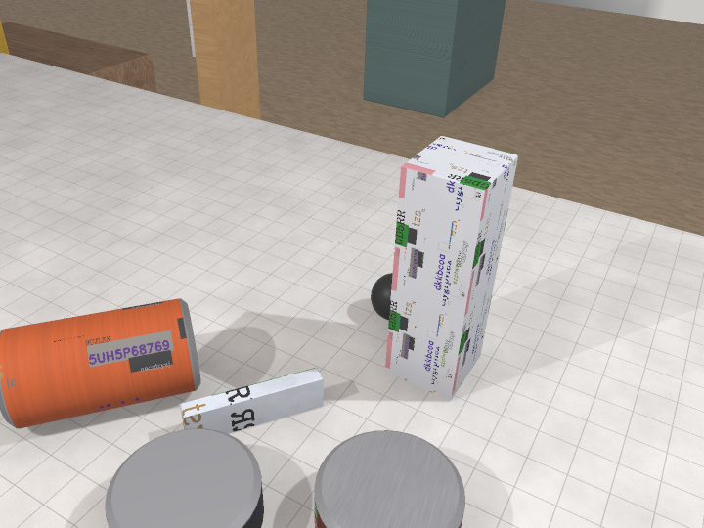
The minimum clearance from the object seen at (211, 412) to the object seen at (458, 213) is 55mm.
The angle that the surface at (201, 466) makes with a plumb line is 90°.
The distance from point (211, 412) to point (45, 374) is 105mm.
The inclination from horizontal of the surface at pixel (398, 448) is 0°.
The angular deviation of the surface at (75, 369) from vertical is 37°.
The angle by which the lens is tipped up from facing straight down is 56°.
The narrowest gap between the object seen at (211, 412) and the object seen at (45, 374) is 16mm.
